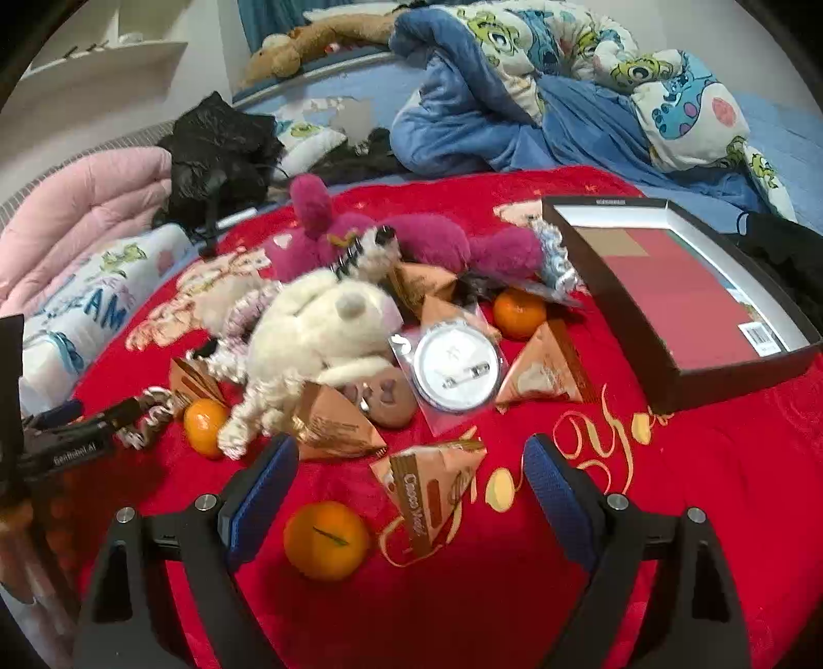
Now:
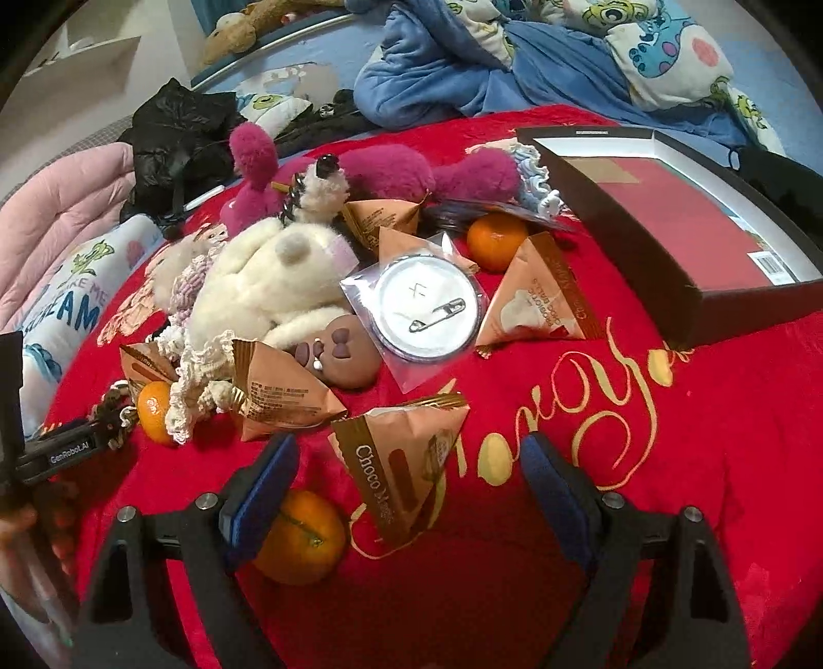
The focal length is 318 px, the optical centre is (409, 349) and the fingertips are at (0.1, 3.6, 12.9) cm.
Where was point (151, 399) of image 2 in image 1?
[202, 414]
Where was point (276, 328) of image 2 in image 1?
[327, 369]
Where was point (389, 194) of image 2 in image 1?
[430, 261]
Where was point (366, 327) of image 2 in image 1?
[408, 379]
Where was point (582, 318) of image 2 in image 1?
[582, 387]
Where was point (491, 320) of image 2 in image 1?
[510, 383]
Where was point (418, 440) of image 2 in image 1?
[449, 473]
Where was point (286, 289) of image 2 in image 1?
[341, 338]
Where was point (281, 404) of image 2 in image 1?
[335, 436]
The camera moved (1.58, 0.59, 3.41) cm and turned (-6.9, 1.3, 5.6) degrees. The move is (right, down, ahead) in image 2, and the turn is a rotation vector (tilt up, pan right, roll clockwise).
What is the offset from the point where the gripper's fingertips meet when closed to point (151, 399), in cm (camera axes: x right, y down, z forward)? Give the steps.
In image 1: (202, 414)
Lens distortion: too large to triangulate
Depth by eye ≈ 13.7 cm
Right of the camera ≈ -15.0 cm
Down from the camera ≈ 2.9 cm
From the fingertips = (right, down, depth) − fingertips = (-15.0, 2.9, 13.7) − (0.1, 3.6, 12.9) = (-15.1, -0.7, 0.8) cm
Between the fingers? no
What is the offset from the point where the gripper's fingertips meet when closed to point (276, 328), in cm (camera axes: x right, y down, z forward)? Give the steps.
In image 1: (327, 369)
Lens distortion: too large to triangulate
Depth by eye ≈ 15.8 cm
Right of the camera ≈ -7.1 cm
Down from the camera ≈ -1.1 cm
From the fingertips = (right, down, depth) − fingertips = (-7.1, -1.1, 15.8) − (0.1, 3.6, 12.9) = (-7.2, -4.7, 2.9) cm
Between the fingers? no
